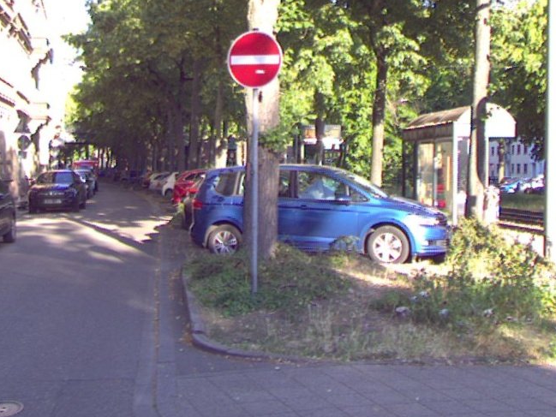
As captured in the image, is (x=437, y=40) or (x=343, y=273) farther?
(x=437, y=40)

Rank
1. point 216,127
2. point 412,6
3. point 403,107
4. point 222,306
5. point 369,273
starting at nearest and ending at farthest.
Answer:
point 222,306 < point 369,273 < point 412,6 < point 216,127 < point 403,107

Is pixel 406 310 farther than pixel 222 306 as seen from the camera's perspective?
No

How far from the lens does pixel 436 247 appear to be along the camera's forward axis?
13.7 m

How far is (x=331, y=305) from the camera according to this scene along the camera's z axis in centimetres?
903

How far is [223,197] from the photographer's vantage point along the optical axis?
14645 mm

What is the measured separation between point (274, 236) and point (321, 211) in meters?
0.91

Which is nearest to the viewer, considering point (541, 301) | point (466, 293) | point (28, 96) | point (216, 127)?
point (541, 301)

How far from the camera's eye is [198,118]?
32.4 metres

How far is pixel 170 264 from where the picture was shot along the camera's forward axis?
46.1ft

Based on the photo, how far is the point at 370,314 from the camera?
862cm

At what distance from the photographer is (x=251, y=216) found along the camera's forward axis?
37.8ft

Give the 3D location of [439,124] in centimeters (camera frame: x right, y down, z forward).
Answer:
(374, -191, 2042)

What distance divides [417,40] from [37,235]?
32.4 ft

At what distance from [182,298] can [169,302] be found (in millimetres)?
320

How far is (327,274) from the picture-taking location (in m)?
9.59

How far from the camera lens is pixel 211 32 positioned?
24.7 metres

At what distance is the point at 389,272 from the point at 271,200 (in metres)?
1.79

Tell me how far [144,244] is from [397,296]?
9.69m

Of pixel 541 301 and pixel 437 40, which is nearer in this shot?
pixel 541 301

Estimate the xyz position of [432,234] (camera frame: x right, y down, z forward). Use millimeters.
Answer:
(2358, 375, 13574)

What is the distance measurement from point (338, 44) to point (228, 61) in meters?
12.1

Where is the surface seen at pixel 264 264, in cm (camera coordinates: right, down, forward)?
(-18, 63, 1012)
